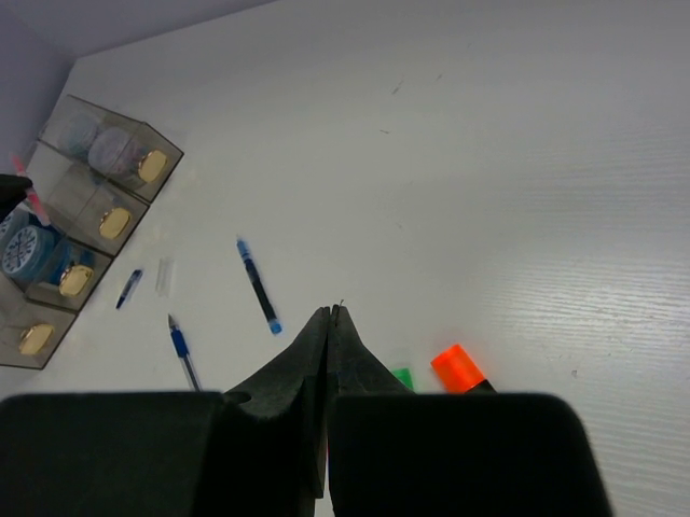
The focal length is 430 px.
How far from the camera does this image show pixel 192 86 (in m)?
0.592

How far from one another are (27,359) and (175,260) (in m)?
0.207

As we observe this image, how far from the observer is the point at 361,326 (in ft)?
1.171

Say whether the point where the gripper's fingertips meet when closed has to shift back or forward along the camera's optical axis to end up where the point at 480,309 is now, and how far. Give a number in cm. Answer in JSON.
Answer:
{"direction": "forward", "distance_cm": 17.4}

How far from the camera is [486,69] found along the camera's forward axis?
0.402 m

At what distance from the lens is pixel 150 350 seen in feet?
1.459

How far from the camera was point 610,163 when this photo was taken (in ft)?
1.061

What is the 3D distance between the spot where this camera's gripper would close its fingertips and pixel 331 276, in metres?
0.239

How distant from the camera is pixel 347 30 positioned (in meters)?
0.503

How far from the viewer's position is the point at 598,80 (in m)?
0.352

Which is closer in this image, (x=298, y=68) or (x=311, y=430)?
(x=311, y=430)

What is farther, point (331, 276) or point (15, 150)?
point (15, 150)

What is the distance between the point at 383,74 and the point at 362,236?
0.623 feet

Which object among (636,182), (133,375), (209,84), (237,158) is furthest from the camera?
(209,84)

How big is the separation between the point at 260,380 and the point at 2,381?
24.26 inches

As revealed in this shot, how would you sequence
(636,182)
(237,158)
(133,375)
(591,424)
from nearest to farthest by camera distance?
(591,424), (636,182), (133,375), (237,158)

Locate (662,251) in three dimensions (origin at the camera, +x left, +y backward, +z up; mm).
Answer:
(-216, -288, 7)

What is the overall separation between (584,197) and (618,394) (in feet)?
0.473

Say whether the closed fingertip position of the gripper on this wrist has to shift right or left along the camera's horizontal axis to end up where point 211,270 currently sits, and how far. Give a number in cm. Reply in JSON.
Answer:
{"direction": "left", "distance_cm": 13.8}

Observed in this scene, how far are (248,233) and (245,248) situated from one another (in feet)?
0.060

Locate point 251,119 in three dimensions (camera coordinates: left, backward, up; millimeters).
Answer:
(116, -515, 173)

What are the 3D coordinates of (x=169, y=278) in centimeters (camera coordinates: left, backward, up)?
(19.7, -47.2, -1.9)

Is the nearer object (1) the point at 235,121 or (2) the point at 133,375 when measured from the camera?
(2) the point at 133,375

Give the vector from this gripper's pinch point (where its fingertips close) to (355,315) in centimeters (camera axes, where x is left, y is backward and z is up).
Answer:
(-1.2, -21.4, -2.7)

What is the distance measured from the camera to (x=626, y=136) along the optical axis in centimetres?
32.6

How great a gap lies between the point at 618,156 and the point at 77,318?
587 millimetres

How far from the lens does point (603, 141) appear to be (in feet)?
1.088
